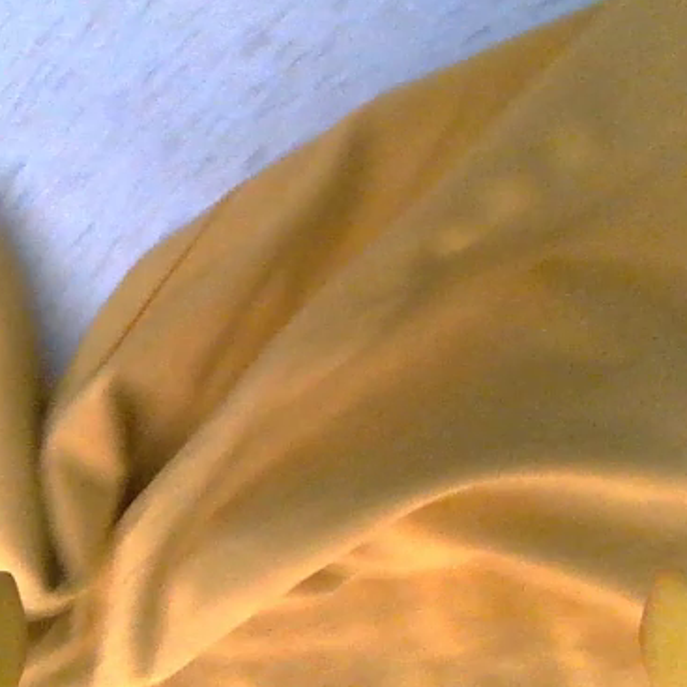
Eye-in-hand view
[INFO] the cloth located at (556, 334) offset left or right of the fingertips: 6 centimeters to the right
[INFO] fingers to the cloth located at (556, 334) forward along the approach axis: 9 centimeters
